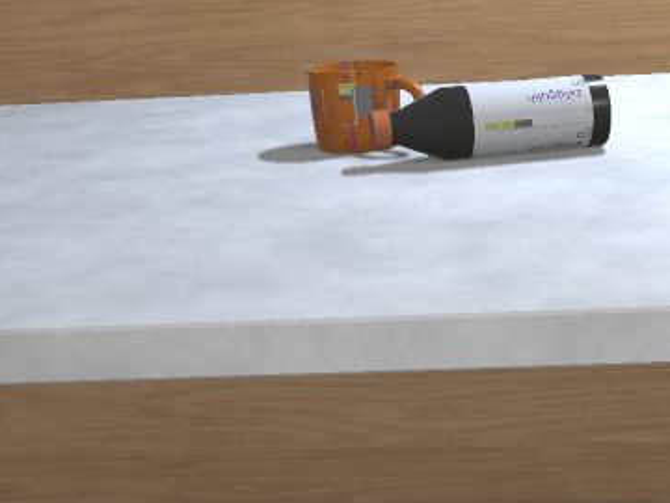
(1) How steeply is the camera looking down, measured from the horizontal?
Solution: about 16°
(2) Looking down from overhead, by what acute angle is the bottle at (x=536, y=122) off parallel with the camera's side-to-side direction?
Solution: about 7°
